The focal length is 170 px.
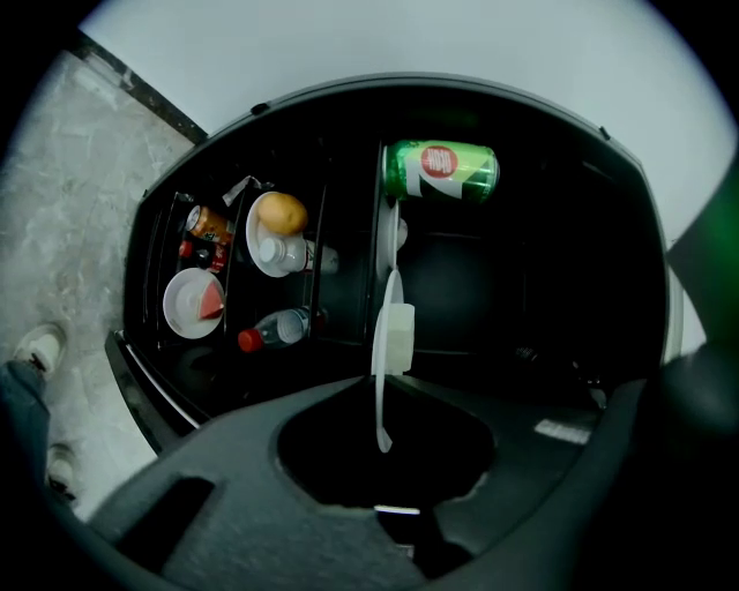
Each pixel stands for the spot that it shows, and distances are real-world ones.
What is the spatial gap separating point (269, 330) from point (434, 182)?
0.319 metres

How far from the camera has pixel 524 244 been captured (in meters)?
0.345

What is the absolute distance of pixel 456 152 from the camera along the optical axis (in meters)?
0.128

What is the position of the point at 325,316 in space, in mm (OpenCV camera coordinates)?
(-113, 55, 404)

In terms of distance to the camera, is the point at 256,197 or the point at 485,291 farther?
the point at 485,291

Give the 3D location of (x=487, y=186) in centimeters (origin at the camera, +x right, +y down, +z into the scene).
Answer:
(11.3, -10.5, 13.6)

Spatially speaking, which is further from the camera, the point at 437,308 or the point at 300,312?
the point at 437,308

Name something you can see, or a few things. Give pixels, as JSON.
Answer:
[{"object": "white plate", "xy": [387, 300]}, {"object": "pale block", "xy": [400, 337]}]

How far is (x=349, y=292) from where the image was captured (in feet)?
1.311

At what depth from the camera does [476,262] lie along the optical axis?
1.223ft

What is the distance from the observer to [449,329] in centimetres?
37.7

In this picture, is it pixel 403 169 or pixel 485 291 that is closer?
pixel 403 169

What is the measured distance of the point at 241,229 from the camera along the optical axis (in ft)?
0.713

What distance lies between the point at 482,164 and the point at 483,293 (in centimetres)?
31.1

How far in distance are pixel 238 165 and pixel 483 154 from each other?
1.036ft

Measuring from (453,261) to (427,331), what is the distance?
0.174 meters

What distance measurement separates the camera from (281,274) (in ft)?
0.945

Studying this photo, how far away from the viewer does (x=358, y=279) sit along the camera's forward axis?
0.395 metres
